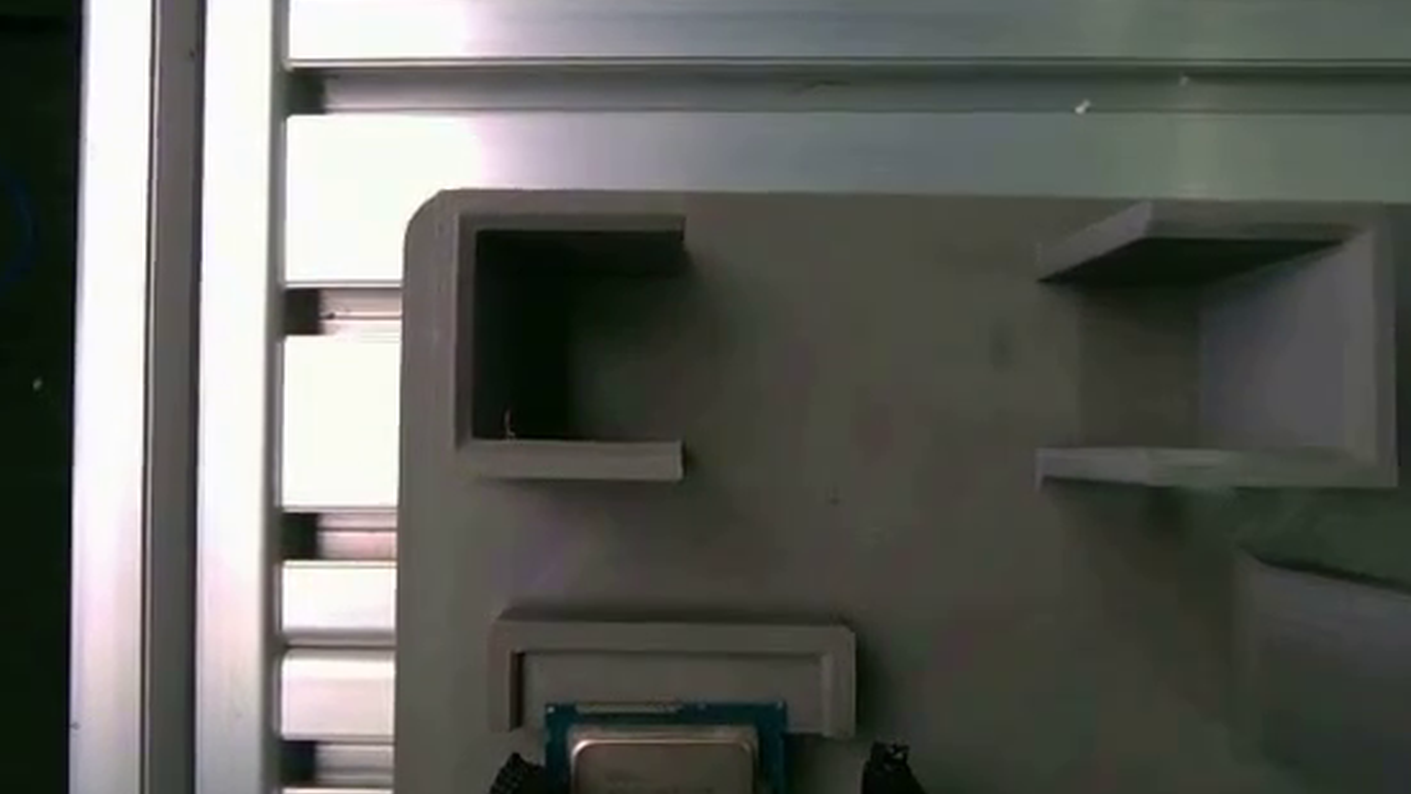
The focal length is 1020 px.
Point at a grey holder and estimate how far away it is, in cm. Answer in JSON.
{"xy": [1263, 300], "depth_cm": 15.2}
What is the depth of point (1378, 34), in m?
0.179
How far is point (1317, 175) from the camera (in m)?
0.178
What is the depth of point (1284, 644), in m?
0.160
